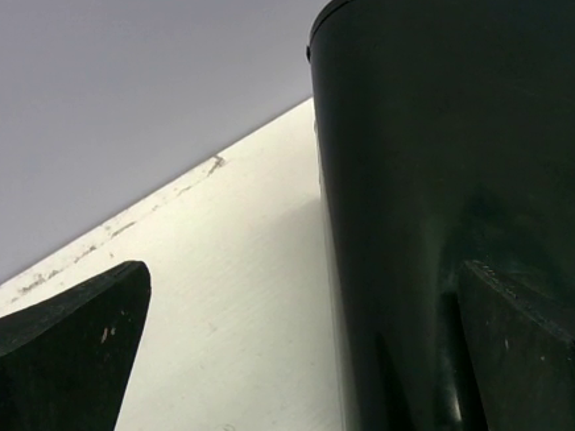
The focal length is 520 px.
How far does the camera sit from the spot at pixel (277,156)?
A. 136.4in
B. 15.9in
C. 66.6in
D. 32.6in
B
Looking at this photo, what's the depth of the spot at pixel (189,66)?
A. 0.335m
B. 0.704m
A
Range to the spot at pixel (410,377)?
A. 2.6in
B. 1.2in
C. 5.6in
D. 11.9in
C
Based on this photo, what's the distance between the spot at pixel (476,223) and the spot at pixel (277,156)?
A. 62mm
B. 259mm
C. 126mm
B
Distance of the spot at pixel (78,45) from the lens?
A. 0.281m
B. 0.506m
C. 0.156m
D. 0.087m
A
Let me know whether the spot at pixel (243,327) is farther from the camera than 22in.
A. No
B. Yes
A
